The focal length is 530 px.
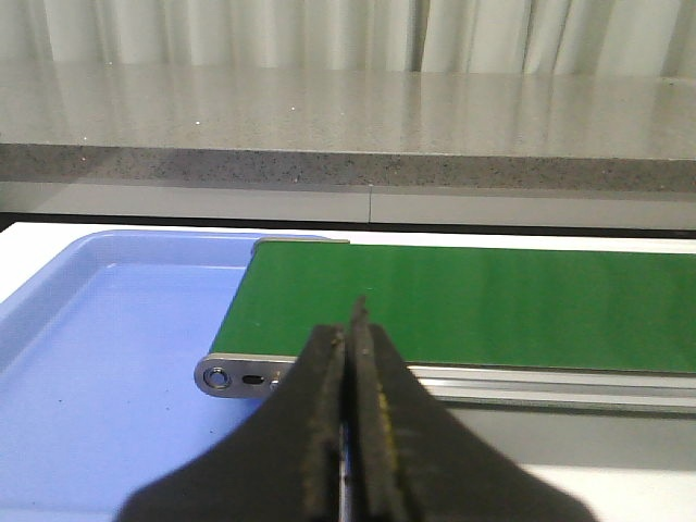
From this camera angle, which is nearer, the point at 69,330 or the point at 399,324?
the point at 399,324

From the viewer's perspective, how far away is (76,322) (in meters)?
0.445

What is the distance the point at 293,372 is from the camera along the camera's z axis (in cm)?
9.4

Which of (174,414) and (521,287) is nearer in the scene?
(174,414)

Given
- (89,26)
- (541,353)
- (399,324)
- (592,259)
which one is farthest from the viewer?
(89,26)

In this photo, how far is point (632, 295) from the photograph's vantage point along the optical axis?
37.3 cm

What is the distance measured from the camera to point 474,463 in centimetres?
6.8

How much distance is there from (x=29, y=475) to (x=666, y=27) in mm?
1267

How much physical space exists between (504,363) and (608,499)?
0.320ft

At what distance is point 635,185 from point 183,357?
503 millimetres

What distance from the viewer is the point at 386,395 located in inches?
3.34

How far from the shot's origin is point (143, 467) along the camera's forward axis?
12.36 inches

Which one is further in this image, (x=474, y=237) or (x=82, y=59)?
(x=82, y=59)

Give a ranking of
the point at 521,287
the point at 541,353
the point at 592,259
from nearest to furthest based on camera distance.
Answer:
1. the point at 541,353
2. the point at 521,287
3. the point at 592,259

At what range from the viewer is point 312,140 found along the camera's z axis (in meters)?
0.627

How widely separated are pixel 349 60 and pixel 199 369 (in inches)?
37.74

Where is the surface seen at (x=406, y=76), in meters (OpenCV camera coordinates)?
(0.116, -0.325, 1.085)

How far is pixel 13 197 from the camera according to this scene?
0.628 meters

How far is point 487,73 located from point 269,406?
3.766 feet

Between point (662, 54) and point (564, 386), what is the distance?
1.072 metres

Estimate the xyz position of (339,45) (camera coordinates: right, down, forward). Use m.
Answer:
(-0.019, -0.405, 1.131)

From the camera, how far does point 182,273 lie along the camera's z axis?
523 mm

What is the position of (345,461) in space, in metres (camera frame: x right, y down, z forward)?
(-0.001, 0.037, 0.088)
